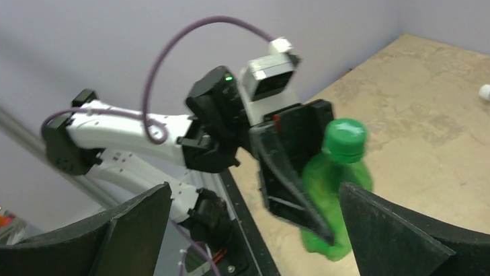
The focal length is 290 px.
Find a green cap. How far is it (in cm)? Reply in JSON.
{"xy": [345, 131], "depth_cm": 21.4}
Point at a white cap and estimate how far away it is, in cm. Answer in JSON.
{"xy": [486, 89], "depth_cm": 59.9}
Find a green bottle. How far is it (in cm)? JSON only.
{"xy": [328, 175], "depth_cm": 24.9}
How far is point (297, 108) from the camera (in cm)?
30.3
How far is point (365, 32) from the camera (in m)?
0.910
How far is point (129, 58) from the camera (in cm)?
70.3
